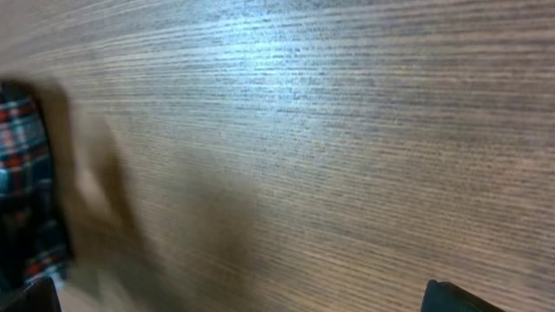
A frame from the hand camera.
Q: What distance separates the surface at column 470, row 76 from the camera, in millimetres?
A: Approximately 137 millimetres
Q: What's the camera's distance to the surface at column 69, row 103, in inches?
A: Approximately 11.8 inches
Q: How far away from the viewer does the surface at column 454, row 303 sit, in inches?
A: Approximately 3.4 inches
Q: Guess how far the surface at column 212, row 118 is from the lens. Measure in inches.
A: Approximately 8.3 inches
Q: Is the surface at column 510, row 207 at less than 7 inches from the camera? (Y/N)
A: Y
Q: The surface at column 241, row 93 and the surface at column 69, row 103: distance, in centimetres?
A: Approximately 18.6 centimetres
